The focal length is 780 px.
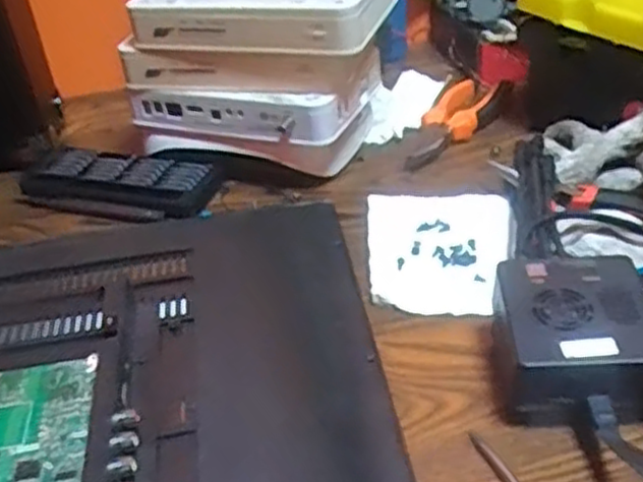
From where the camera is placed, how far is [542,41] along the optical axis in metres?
0.574

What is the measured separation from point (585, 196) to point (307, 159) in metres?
0.195

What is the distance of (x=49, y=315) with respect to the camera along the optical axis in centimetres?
45.7

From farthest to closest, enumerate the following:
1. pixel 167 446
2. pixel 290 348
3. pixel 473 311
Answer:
pixel 473 311
pixel 290 348
pixel 167 446

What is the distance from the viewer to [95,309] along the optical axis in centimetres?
44.5

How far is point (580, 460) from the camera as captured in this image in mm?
381

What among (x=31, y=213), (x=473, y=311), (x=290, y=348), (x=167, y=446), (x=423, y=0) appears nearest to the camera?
(x=167, y=446)

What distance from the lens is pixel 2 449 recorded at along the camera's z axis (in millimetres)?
360

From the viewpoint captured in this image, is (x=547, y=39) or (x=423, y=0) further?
(x=423, y=0)

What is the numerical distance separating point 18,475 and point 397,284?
0.808 ft

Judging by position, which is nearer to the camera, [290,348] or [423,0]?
[290,348]

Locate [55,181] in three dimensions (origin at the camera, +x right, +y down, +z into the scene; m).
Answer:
(-0.221, -0.050, 0.648)

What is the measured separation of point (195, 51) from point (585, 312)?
306 millimetres

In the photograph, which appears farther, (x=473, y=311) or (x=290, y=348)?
(x=473, y=311)

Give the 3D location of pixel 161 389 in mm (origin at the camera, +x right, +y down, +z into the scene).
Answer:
(-79, 73, 384)

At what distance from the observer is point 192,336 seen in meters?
0.418

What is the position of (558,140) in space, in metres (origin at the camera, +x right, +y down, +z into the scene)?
(0.171, -0.072, 0.565)

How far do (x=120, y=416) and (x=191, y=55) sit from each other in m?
0.275

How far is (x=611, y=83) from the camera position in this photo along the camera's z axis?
0.531 metres

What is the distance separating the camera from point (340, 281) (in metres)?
0.482

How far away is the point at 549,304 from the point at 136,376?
209mm

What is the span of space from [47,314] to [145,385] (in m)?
0.108

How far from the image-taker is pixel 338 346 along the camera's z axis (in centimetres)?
43.1
